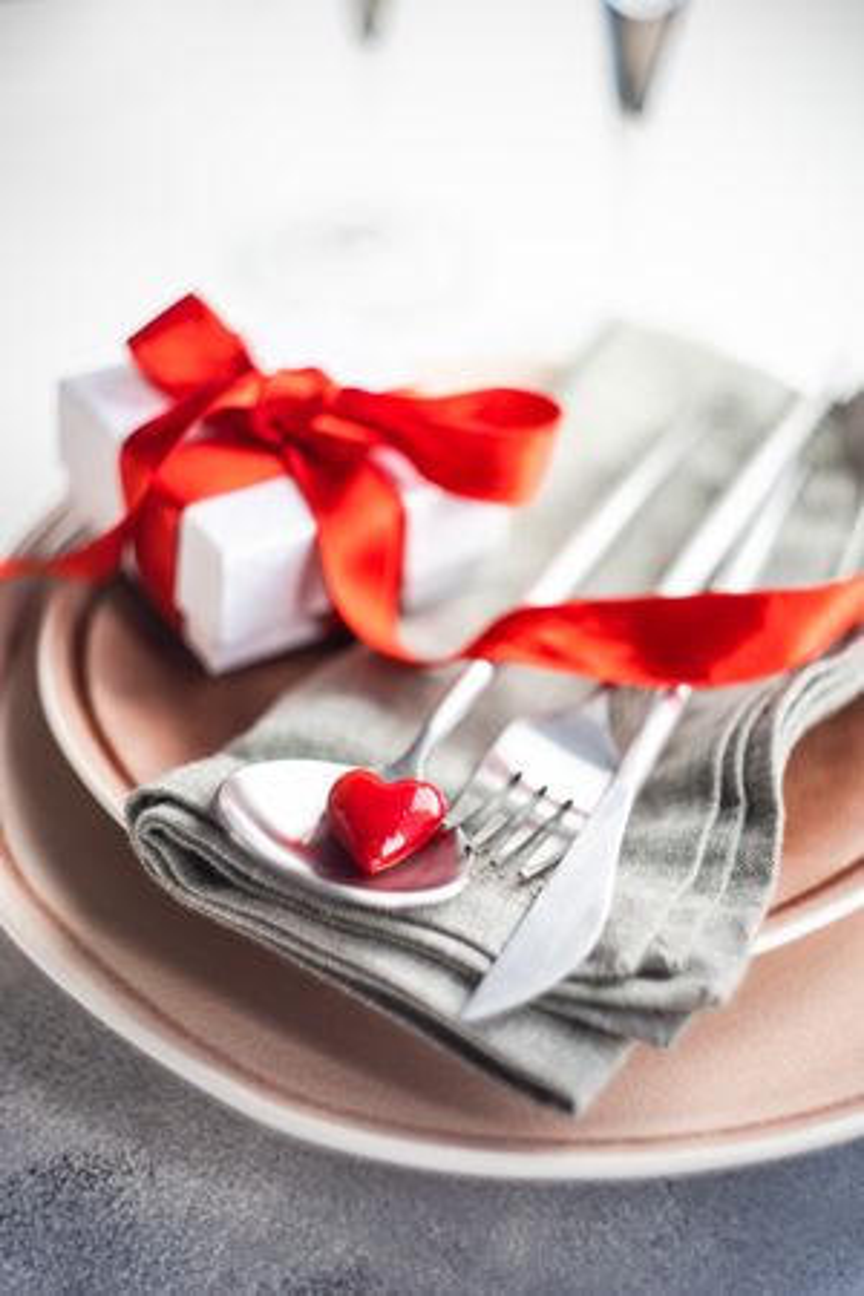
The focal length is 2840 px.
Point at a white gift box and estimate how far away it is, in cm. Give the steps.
Position in the image: (257, 531)
Edge pixels: (67, 468), (442, 594)
Apparent span = √((442 - 67)² + (594 - 468)²) = 396 px
Physical span ≈ 9.0 cm
Distance = focal length · physical span / apparent span = 2840 · 9.0 / 396 = 64.5 cm
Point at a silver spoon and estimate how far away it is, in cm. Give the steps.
Position in the image: (442, 862)
Edge pixels: (292, 879), (707, 413)
Apparent span = √((707 - 292)² + (879 - 413)²) = 624 px
Physical span ≈ 12.4 cm
Distance = focal length · physical span / apparent span = 2840 · 12.4 / 624 = 56.4 cm
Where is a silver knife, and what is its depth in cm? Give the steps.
Position in the image: (606, 828)
Edge pixels: (502, 1012), (802, 401)
Apparent span = √((802 - 502)² + (1012 - 401)²) = 681 px
Physical span ≈ 13.4 cm
Distance = focal length · physical span / apparent span = 2840 · 13.4 / 681 = 55.9 cm
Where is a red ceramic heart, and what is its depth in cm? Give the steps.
Position in the image: (384, 819)
Edge pixels: (329, 816), (442, 819)
Apparent span = √((442 - 329)² + (819 - 816)²) = 113 px
Physical span ≈ 2.2 cm
Distance = focal length · physical span / apparent span = 2840 · 2.2 / 113 = 55.3 cm
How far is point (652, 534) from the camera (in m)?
0.705
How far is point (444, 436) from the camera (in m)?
0.647
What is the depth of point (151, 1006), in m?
0.556
